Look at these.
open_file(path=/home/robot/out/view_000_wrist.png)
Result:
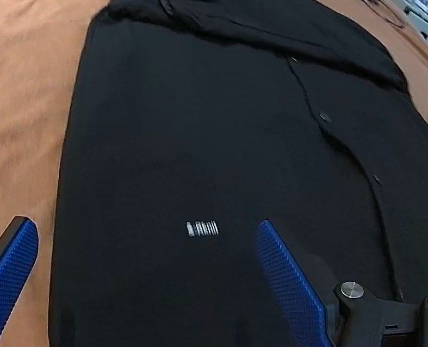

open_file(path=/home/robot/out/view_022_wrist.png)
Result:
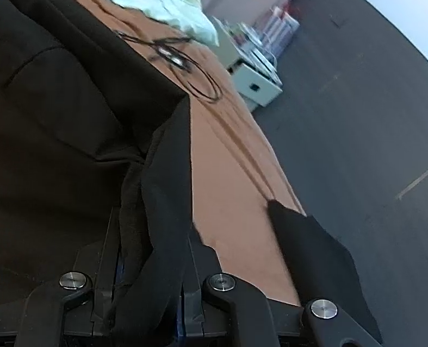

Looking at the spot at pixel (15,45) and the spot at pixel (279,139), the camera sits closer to the spot at pixel (15,45).
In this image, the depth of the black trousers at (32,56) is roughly 12.7 centimetres.
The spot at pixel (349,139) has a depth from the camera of 152.0 centimetres.
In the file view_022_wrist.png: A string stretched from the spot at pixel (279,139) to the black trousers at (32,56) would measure 169.6 centimetres.
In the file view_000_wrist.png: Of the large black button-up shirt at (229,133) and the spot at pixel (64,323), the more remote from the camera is the large black button-up shirt at (229,133).
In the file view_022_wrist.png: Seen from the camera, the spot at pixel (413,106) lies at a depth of 132.3 centimetres.
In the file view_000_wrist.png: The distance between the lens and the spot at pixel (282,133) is 30.5 centimetres.
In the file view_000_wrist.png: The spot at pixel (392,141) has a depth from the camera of 36.2 centimetres.
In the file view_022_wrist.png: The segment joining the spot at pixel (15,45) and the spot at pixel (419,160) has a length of 154.6 centimetres.
